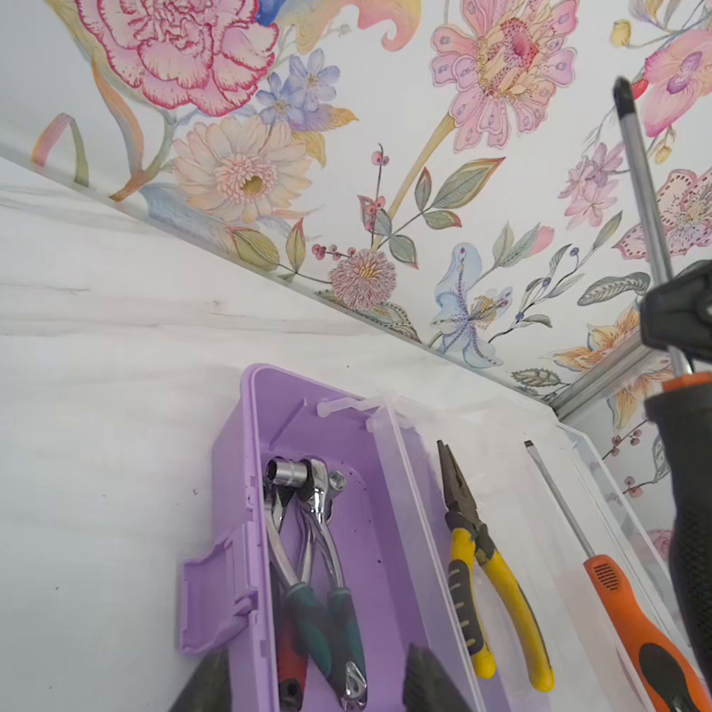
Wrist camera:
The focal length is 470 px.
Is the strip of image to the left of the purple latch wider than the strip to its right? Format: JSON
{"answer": "no"}
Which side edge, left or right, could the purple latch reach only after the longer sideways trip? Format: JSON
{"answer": "right"}
